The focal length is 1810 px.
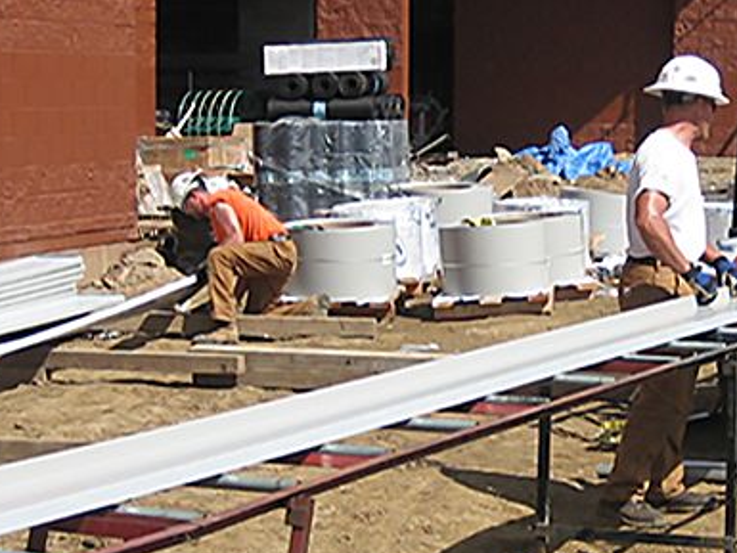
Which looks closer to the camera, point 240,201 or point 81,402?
point 81,402

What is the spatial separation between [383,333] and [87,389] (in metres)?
2.90

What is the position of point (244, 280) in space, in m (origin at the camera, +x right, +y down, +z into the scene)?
(-0.91, 0.03, 13.23)

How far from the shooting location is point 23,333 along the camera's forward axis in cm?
1156

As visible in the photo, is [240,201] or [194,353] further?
[240,201]

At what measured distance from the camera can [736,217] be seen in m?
9.85

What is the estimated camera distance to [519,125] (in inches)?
1135

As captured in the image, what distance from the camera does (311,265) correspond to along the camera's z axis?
13981 mm

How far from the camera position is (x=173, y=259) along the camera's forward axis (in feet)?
47.8

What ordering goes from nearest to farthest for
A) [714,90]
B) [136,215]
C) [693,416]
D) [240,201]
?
[714,90] → [693,416] → [240,201] → [136,215]

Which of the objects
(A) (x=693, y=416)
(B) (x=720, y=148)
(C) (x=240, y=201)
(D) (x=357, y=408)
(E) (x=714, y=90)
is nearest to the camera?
(D) (x=357, y=408)

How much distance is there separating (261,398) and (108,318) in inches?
54.7

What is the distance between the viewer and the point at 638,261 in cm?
817

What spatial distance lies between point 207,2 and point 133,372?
69.8 feet

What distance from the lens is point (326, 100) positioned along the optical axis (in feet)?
62.8

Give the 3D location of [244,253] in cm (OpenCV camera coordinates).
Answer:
(-89, -16, 1297)

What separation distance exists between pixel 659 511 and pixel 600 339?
140cm

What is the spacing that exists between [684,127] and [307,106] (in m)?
11.1

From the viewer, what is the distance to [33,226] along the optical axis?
14343 millimetres

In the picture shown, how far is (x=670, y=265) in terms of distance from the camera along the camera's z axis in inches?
308

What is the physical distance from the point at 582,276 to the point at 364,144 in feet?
9.84

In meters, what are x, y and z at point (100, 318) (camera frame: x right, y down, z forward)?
(-1.68, 0.26, 11.31)

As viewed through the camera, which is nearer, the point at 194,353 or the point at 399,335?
the point at 194,353
